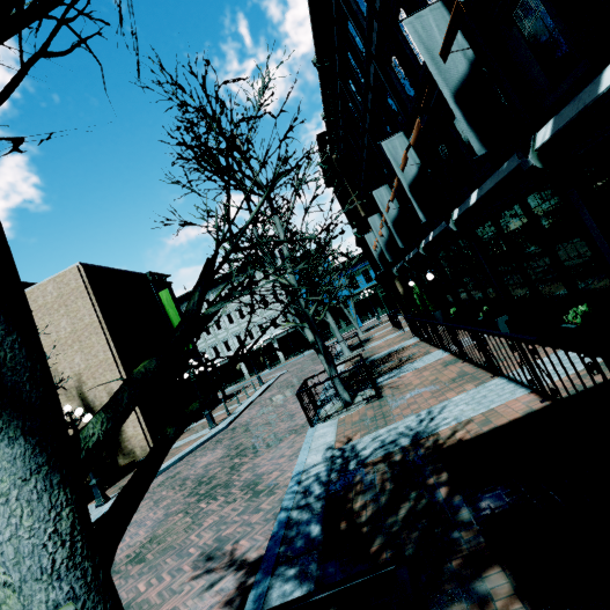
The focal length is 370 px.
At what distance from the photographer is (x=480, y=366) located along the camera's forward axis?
8.40 meters

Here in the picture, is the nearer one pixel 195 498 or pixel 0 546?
pixel 0 546

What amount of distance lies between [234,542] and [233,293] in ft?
18.3

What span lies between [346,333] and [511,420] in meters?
40.3

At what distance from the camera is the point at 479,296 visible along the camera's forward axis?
1336 cm

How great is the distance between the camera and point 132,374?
5.65 feet

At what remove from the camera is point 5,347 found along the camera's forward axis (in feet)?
4.93

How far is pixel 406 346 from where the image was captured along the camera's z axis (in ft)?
52.4

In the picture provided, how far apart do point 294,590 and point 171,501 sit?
289 inches

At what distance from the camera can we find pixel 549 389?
5.42m

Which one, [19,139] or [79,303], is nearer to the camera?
[19,139]

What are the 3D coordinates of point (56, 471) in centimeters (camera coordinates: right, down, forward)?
(-95, 63, 146)

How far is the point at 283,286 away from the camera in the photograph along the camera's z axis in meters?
11.7

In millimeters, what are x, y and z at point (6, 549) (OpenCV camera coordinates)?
(-1028, 835, 1324)

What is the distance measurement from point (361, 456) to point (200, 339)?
4375 centimetres

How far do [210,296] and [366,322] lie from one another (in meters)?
20.3

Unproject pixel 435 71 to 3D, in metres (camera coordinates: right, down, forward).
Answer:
(2.32, -4.16, 6.34)

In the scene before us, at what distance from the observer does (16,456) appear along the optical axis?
140 cm

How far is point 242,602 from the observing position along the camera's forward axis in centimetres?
468

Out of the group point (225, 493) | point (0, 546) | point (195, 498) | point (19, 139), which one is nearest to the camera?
point (0, 546)

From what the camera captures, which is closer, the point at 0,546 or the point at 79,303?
the point at 0,546

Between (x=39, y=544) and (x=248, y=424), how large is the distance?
15.7 meters

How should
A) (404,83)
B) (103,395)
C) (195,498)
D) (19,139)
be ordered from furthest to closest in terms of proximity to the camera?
(103,395) → (404,83) → (195,498) → (19,139)
